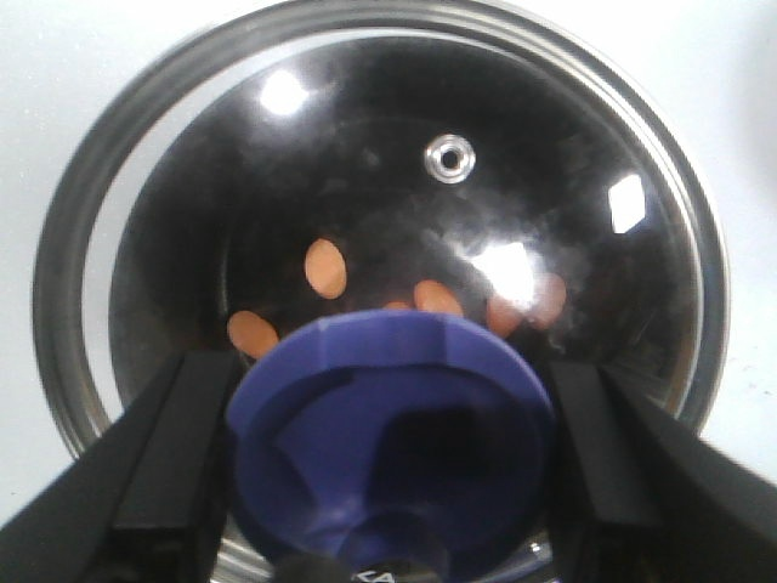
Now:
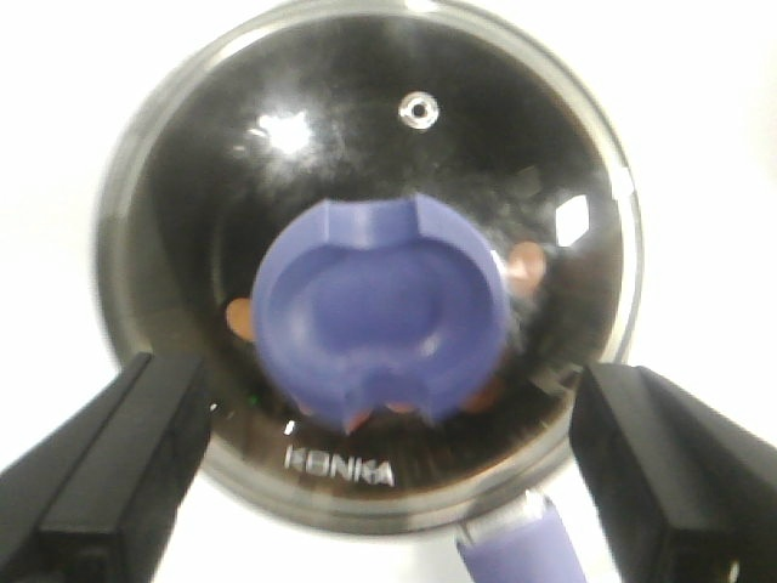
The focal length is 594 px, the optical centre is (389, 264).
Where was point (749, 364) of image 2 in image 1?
out of view
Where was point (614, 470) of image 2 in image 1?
on the gripper
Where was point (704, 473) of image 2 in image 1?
on the gripper
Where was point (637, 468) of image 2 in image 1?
on the gripper
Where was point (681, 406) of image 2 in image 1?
on the gripper
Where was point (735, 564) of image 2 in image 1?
on the gripper
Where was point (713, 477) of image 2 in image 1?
on the gripper
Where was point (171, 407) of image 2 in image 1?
on the gripper
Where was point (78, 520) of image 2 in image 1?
on the gripper
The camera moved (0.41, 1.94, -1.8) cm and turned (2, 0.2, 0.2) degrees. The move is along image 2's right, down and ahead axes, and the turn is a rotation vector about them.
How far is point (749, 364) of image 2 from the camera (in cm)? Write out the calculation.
Same point in image 1: out of view, so can't triangulate
Depth by eye ≈ 29.0 cm
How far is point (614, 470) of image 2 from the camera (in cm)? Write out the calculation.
Same point in image 1: it moves with the camera, so can't triangulate
Depth by eye ≈ 8.8 cm
